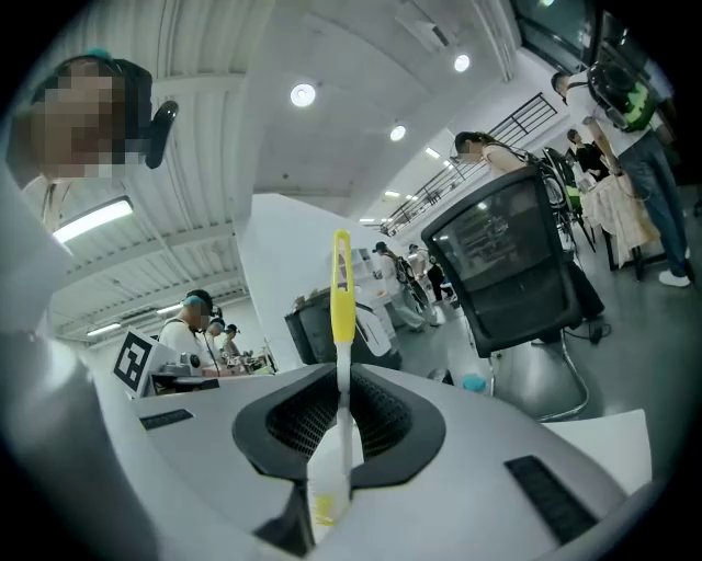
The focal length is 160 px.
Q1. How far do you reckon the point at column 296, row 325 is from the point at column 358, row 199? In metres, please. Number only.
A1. 5.832

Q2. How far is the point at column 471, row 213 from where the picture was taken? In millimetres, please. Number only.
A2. 442

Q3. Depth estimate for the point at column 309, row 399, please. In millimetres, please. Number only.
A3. 77

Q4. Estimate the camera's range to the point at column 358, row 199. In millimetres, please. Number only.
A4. 6202

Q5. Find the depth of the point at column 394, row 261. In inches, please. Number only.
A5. 89.5

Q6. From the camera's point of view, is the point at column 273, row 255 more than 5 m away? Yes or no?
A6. No

